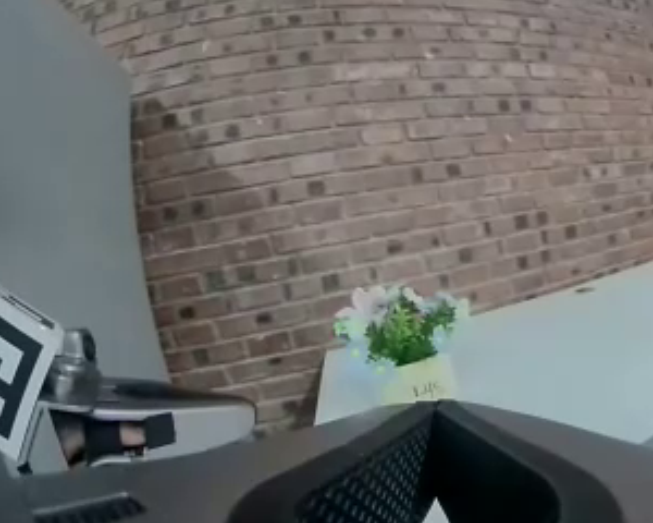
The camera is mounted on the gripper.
I'd like the distance from the camera to the spot at pixel (146, 116). Use centimeters. -> 82.4 cm
Tell me the distance from the camera to the spot at pixel (229, 1). Use centimeters. -> 79.5 cm
Looking at this photo, is the spot at pixel (612, 314) or the spot at pixel (231, 242) farther from where the picture was taken? -> the spot at pixel (231, 242)
Roughly how far is the spot at pixel (277, 338) from the spot at pixel (146, 116) in the actual scene, in centimeters? -> 65.1 cm
